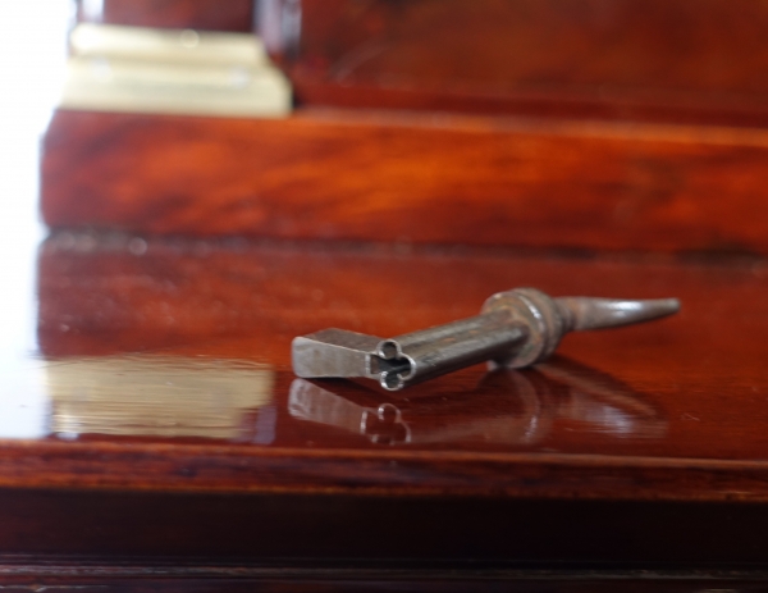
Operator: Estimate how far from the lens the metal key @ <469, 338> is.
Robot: It's roughly 193 mm from the lens.
